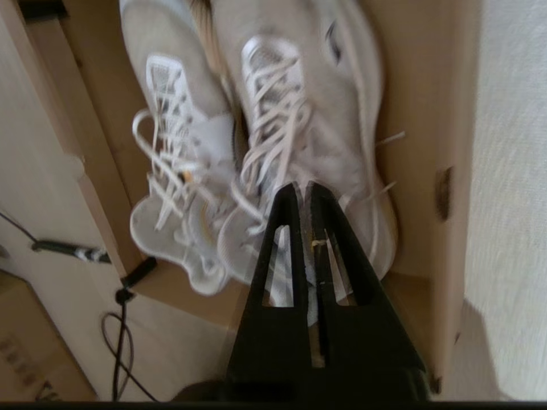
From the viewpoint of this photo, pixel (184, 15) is thirty-one centimetres away.
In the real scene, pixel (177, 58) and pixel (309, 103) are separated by fourteen centimetres, point to point.
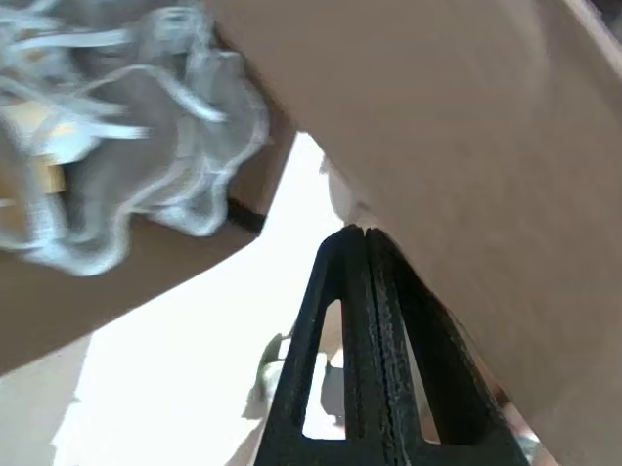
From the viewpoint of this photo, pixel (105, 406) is sixty-seven centimetres away.
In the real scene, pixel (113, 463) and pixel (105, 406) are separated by eleven centimetres, point to point.
